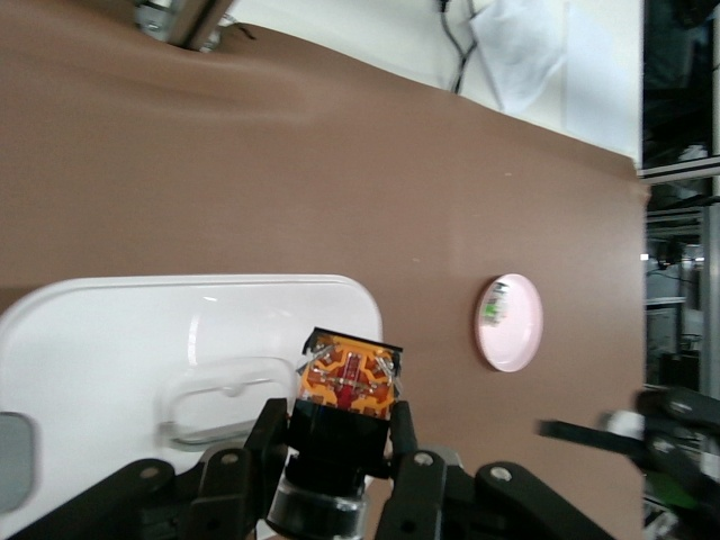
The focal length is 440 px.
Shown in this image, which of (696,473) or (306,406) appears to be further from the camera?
(696,473)

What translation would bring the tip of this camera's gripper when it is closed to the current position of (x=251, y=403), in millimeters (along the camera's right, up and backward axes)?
(-87, -50, -214)

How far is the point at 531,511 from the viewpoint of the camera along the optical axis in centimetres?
9.5

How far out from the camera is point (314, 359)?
0.479ft

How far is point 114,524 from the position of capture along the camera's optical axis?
93 mm

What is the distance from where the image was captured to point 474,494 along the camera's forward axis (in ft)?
0.36

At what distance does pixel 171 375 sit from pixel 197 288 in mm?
71

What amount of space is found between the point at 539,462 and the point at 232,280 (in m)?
0.79

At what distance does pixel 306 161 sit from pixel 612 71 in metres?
0.91

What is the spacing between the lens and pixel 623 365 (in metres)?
1.10

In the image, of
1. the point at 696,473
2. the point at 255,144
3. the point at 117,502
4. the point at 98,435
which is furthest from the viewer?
the point at 255,144

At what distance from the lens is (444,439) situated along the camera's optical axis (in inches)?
28.67

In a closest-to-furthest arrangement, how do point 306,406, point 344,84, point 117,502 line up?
point 117,502 → point 306,406 → point 344,84

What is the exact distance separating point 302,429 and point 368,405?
0.074 feet

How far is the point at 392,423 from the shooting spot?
0.464 feet

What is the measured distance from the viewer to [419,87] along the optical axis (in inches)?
27.21

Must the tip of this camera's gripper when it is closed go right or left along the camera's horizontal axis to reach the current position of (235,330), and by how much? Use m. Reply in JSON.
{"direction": "left", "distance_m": 0.099}

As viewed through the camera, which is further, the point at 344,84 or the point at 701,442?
the point at 344,84

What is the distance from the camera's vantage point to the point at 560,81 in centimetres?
93.2

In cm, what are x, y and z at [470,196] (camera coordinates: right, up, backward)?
(18.8, 13.8, -76.4)

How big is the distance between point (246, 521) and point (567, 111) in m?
1.06

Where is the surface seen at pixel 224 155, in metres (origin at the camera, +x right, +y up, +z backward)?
(-0.164, 0.141, -0.513)

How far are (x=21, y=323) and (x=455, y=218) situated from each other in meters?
0.61

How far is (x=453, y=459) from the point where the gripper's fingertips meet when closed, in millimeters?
46

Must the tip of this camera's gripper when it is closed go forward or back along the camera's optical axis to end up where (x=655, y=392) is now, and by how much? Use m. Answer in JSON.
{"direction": "forward", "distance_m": 0.025}

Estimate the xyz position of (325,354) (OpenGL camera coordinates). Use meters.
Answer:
(-0.013, -0.027, -0.147)

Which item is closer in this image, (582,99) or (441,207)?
(441,207)
